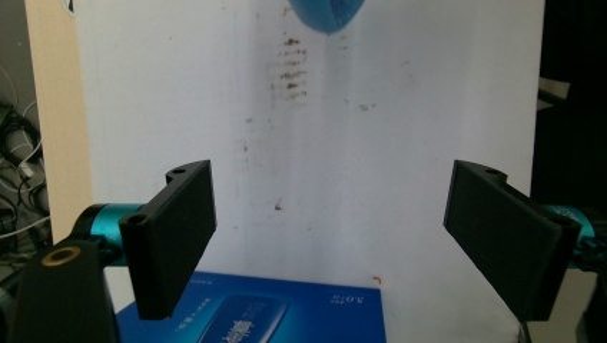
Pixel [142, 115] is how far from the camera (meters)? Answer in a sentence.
The depth of pixel [142, 115] is 0.367 m.
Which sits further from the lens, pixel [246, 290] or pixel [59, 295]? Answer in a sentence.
Between pixel [59, 295] and pixel [246, 290], the object deeper in the scene is pixel [246, 290].
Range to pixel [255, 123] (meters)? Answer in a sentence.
From the lens, pixel [255, 123] is about 0.344 m away.
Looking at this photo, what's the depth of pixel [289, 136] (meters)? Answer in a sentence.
The camera is separated from pixel [289, 136] by 0.339 m.
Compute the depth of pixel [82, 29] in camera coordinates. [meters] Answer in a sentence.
The range from the camera to pixel [82, 29] is 0.367 m.
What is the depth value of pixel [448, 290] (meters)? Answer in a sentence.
Pixel [448, 290] lies at roughly 0.331 m from the camera.
